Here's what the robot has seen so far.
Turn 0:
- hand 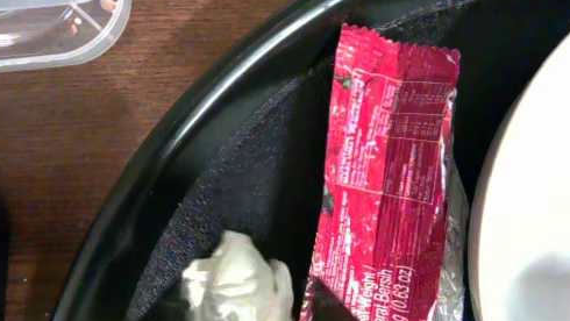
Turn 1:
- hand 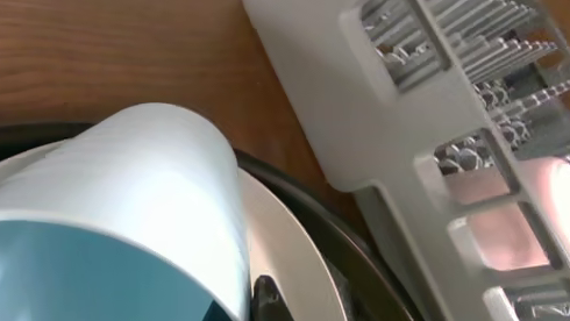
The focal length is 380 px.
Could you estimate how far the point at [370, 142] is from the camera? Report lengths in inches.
9.3

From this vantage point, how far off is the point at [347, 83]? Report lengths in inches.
9.4

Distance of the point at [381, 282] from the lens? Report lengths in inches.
9.1

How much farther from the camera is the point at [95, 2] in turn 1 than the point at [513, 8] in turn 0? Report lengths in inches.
2.4

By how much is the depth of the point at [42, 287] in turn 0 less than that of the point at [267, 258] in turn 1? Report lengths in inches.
2.6

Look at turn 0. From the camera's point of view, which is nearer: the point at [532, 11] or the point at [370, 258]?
point at [370, 258]

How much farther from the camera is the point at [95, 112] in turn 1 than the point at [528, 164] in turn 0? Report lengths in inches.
2.0

